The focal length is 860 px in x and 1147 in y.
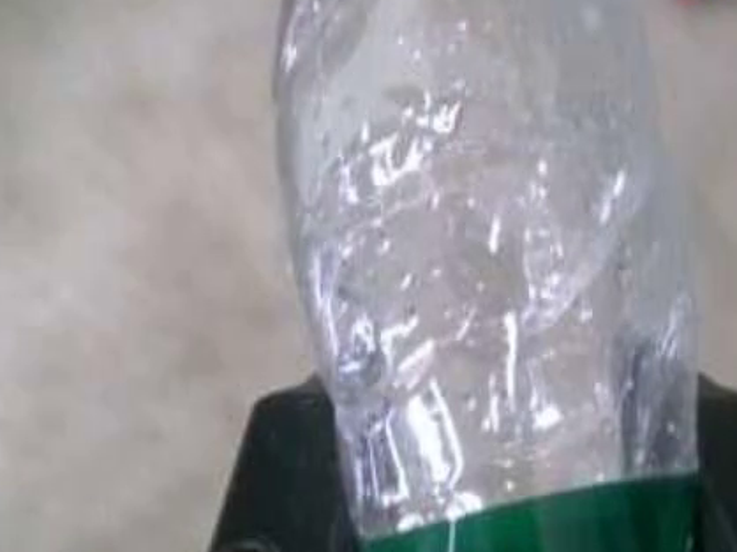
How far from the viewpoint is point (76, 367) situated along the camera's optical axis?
0.570 meters

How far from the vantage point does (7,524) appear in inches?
21.23

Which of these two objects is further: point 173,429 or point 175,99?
point 175,99

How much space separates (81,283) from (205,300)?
11.0 centimetres

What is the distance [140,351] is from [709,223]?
1.128 feet

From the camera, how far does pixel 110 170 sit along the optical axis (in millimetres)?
643

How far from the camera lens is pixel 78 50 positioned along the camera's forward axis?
0.731 meters

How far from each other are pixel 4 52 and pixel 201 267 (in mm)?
334

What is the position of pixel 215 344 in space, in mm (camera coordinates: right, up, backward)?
(-92, -32, -528)

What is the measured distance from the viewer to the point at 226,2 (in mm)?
670

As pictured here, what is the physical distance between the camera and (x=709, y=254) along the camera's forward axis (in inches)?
16.64

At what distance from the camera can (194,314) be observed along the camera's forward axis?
54.6 cm

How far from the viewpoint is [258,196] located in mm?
567

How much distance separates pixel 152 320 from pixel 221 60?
0.536 ft

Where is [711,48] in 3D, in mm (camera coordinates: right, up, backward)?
(188, 93, -470)
